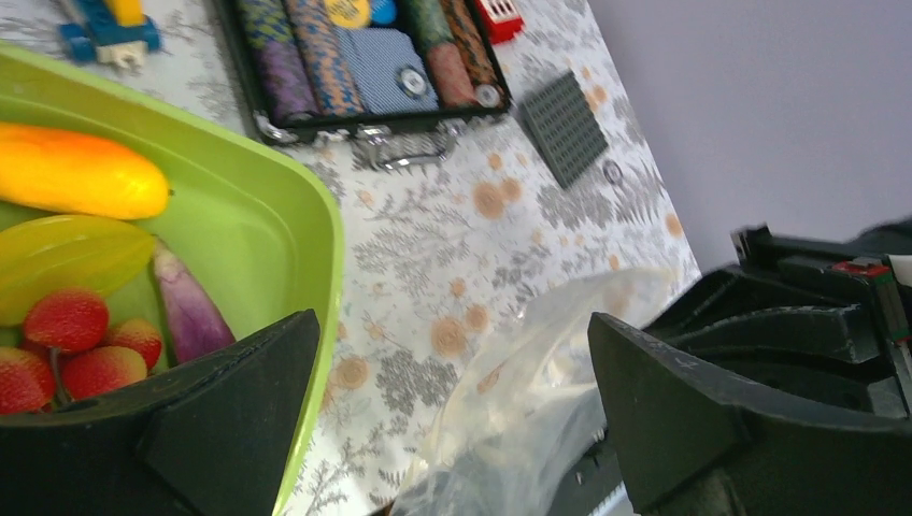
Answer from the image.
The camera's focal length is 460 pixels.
[request] Counting pixel columns from the left edge, does the purple eggplant come before the middle column?
[reply] yes
[request] Would telling the robot to swing its gripper leftward in the camera frame send it toward it or away from it, with respect to the purple eggplant?
[reply] toward it
